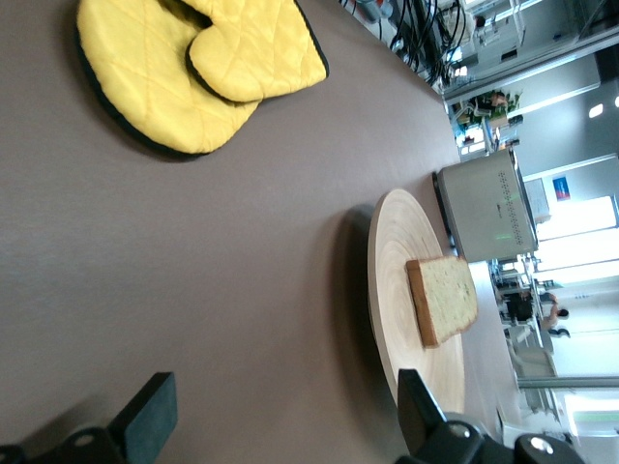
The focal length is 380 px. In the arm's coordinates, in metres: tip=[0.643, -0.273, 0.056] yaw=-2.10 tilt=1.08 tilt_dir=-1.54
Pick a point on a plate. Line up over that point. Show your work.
Plate: pixel (402, 237)
Where the gripper would land: (192, 381)
Error right in the image ≈ 0.303 m
Error up in the image ≈ 0.181 m
Image right, in the arm's axes = (cos(yaw), sin(yaw)) = (cos(-2.10), sin(-2.10)) = (-0.505, -0.863)
Image up, in the arm's axes = (-sin(yaw), cos(yaw)) = (0.863, -0.505)
Move = error right * image right + error up * image up = 0.303 * (-0.505, -0.863) + 0.181 * (0.863, -0.505) = (0.003, -0.353) m
Goal = tip + move = (0.643, -0.273) + (0.003, -0.353) = (0.646, -0.626) m
Distance to move = sqrt(0.003^2 + (-0.353)^2) = 0.353 m
Already lined up (within 0.02 m)? 0.353 >= 0.02, so no
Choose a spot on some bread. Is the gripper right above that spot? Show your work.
Bread: pixel (441, 280)
Where the gripper would land: (192, 381)
Error right in the image ≈ 0.374 m
Error up in the image ≈ 0.134 m
Image right, in the arm's axes = (cos(yaw), sin(yaw)) = (cos(-2.10), sin(-2.10)) = (-0.505, -0.863)
Image up, in the arm's axes = (-sin(yaw), cos(yaw)) = (0.863, -0.505)
Move = error right * image right + error up * image up = 0.374 * (-0.505, -0.863) + 0.134 * (0.863, -0.505) = (-0.073, -0.390) m
Goal = tip + move = (0.643, -0.273) + (-0.073, -0.390) = (0.570, -0.663) m
Distance to move = sqrt((-0.073)^2 + (-0.390)^2) = 0.397 m
Lined up (within 0.02 m)? 0.397 >= 0.02, so no
